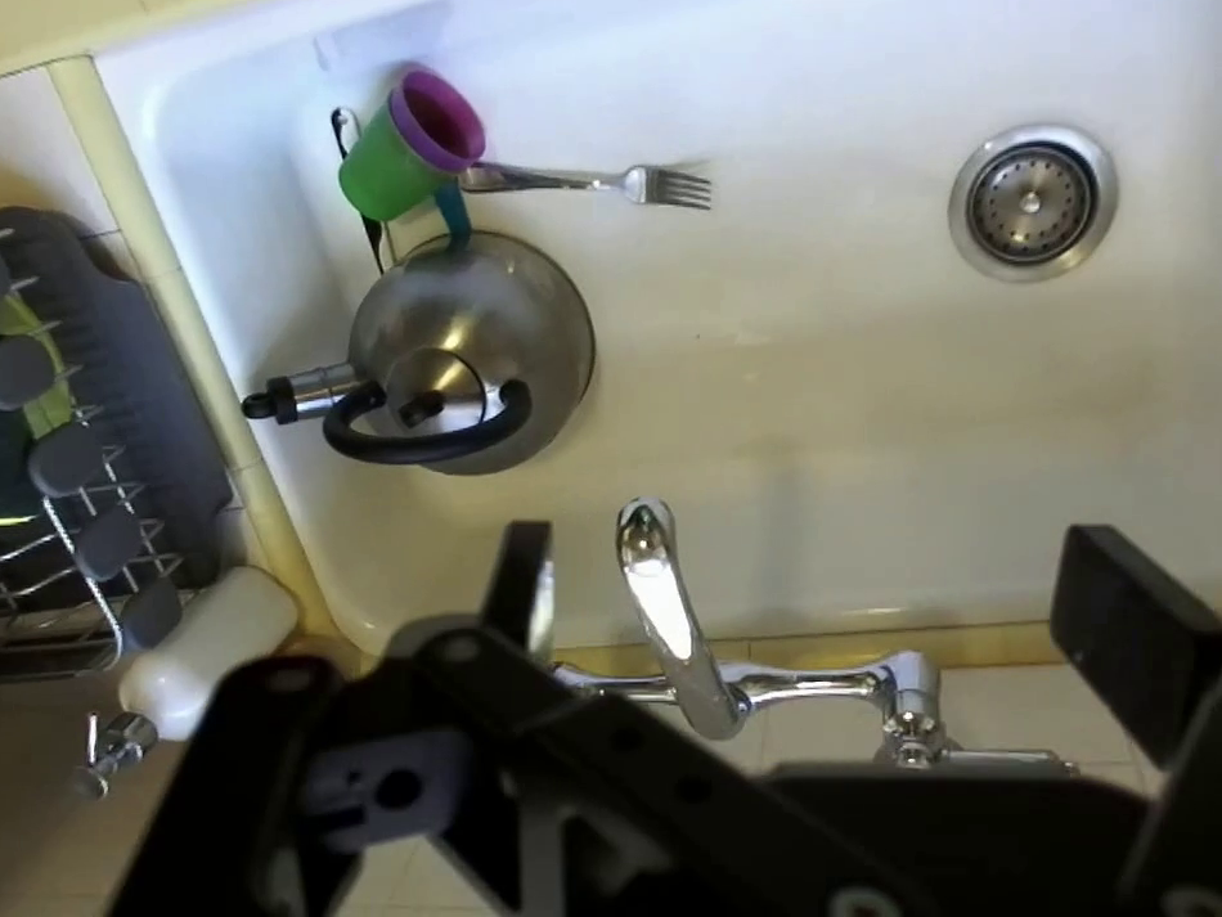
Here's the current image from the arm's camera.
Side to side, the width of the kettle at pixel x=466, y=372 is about 6.7 inches.
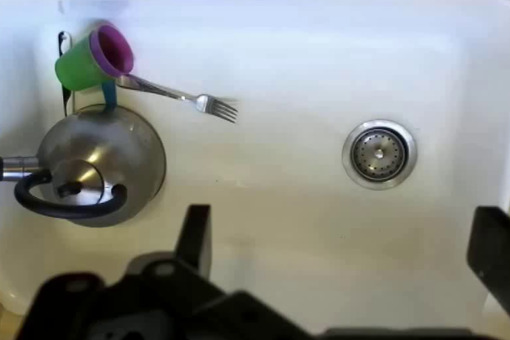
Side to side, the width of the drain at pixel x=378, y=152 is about 4.3 inches.
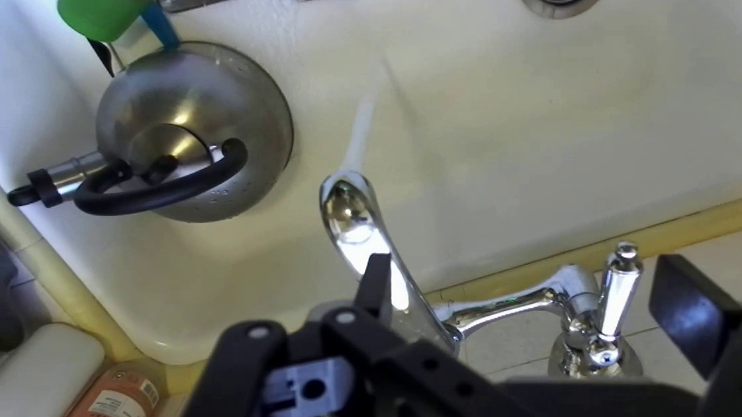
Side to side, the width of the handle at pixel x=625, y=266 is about 0.7 inches.
